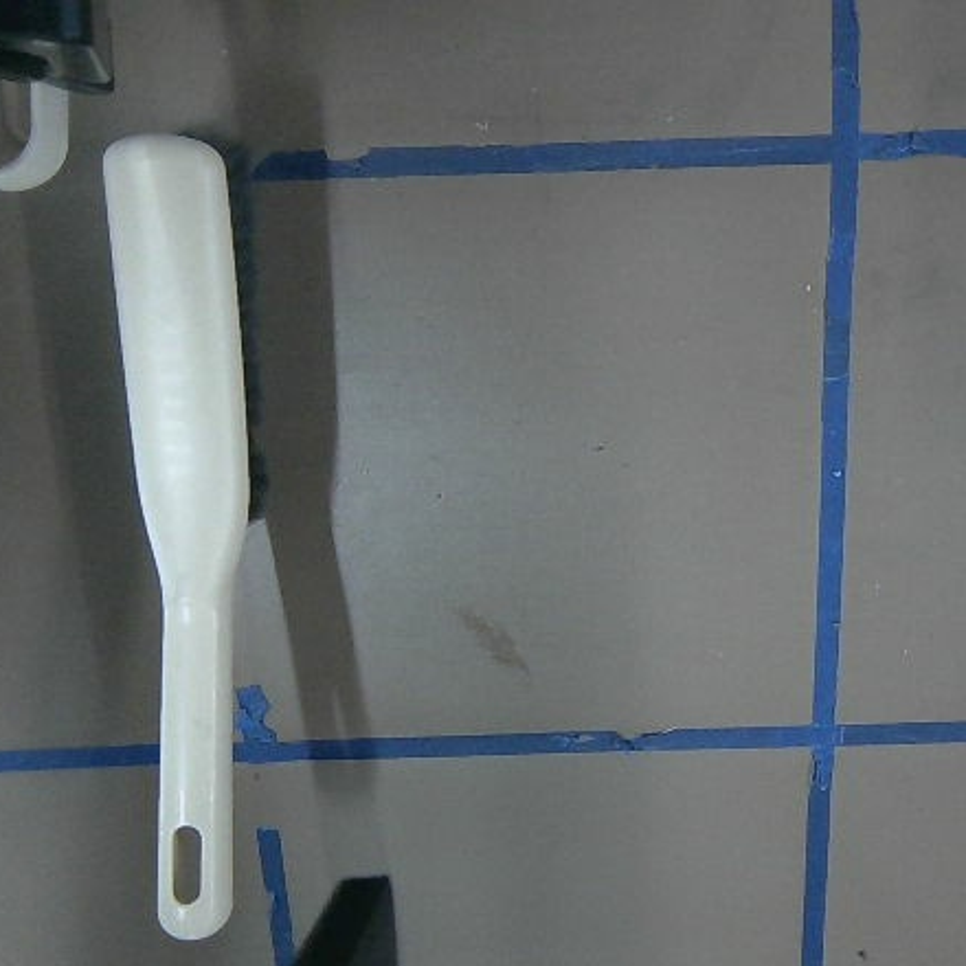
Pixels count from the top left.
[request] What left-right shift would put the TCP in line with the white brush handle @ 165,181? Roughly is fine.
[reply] 16 centimeters to the left, more or less.
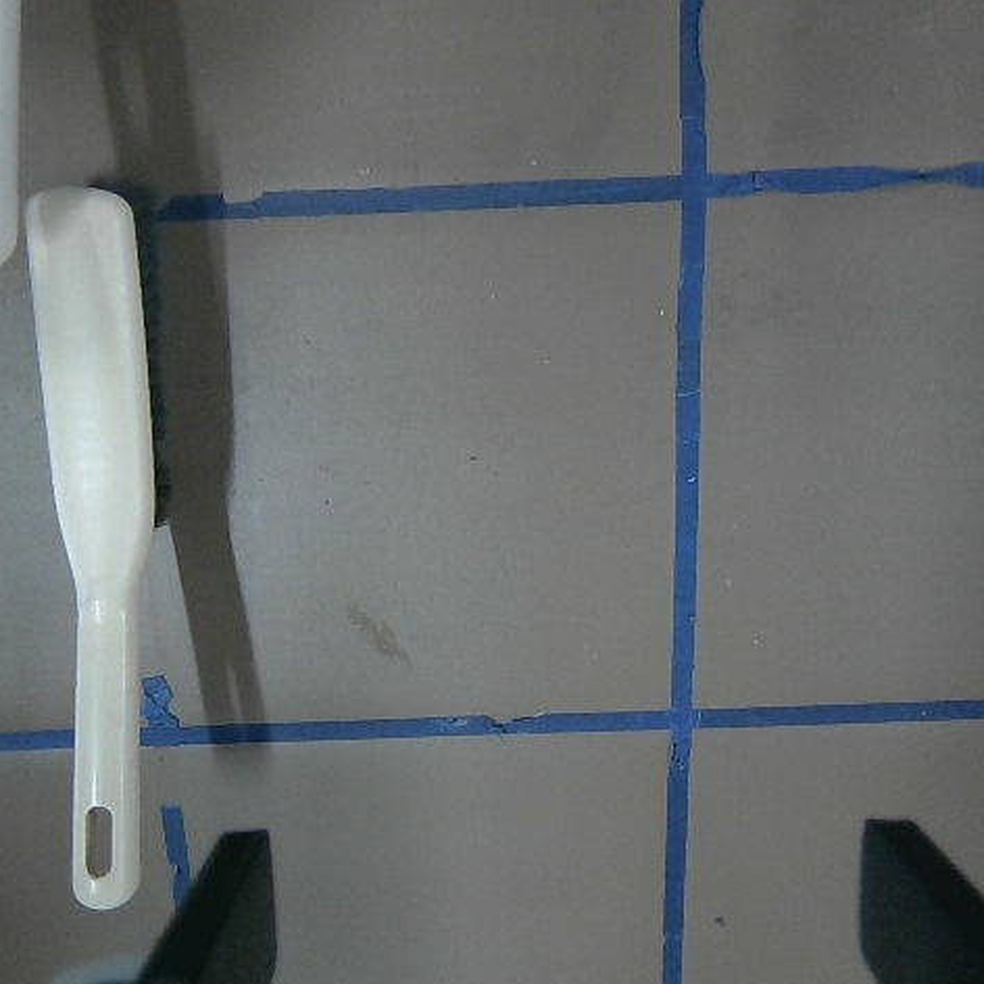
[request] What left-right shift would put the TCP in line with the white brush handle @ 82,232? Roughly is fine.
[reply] 16 centimeters to the left, more or less.
